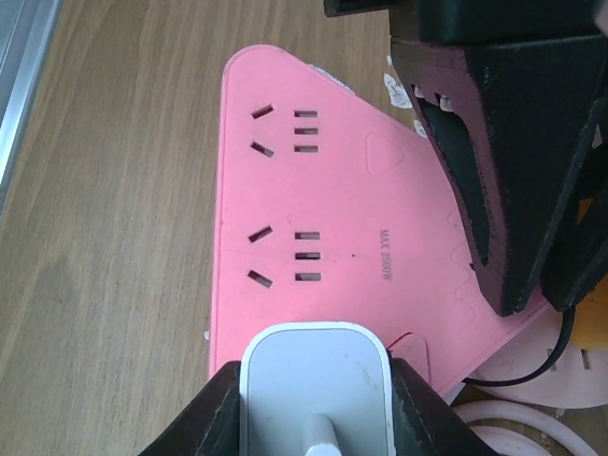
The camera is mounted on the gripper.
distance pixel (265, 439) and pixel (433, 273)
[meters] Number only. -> 0.073
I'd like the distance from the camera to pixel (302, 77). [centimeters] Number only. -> 14.7
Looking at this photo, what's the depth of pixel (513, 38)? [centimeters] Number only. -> 6.4
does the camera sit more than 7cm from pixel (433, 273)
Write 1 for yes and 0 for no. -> 1
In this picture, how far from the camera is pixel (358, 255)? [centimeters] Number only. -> 13.1
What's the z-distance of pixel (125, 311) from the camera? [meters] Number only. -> 0.185
